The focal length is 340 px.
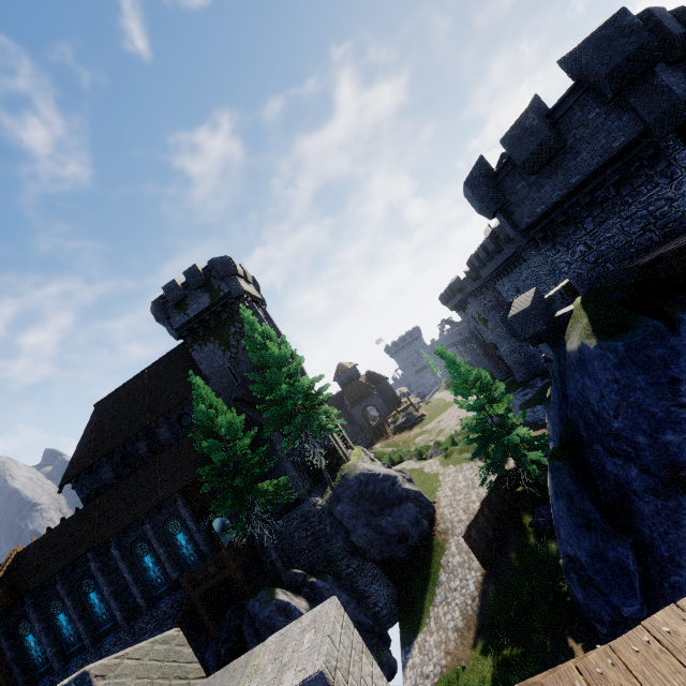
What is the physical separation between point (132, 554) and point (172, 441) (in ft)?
26.8

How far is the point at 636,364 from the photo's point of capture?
1027 centimetres

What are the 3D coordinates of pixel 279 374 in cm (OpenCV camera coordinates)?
(-392, 194, 2106)

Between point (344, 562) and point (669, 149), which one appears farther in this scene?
point (344, 562)

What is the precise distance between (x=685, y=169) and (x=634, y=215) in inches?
65.9

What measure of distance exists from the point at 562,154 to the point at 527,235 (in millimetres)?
3044

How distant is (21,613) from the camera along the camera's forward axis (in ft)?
84.5

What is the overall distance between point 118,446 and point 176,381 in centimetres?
690

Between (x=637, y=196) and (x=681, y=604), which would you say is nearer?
(x=681, y=604)

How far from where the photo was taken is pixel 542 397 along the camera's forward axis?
123ft

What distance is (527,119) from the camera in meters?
11.8

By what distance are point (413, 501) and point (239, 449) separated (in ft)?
39.0

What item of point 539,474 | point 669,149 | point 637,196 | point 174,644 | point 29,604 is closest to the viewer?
point 174,644

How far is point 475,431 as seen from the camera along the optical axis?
20797 millimetres

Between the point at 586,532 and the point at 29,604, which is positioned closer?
the point at 586,532

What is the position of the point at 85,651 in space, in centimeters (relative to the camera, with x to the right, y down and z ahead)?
(-1878, 2245, 2498)

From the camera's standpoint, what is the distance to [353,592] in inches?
839

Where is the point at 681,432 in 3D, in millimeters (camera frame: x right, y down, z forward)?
(9397, 2487, 9531)

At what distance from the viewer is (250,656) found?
3797 mm

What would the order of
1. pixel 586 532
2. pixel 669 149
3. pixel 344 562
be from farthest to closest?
1. pixel 344 562
2. pixel 586 532
3. pixel 669 149

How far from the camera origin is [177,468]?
25.6 meters

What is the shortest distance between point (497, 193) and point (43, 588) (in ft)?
130

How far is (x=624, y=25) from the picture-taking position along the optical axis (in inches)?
378
